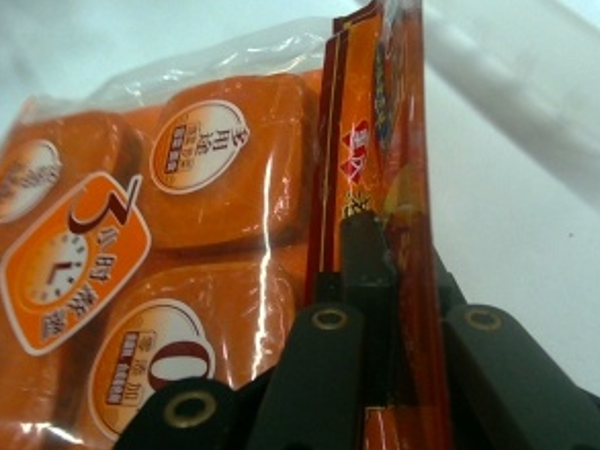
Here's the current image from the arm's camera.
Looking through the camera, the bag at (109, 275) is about 16.6 cm away.
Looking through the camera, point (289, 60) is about 22.3 cm away.
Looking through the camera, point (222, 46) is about 23.6 cm away.
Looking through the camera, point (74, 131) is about 20.1 cm away.
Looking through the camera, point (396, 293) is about 8.0 cm away.
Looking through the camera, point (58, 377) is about 14.9 cm away.
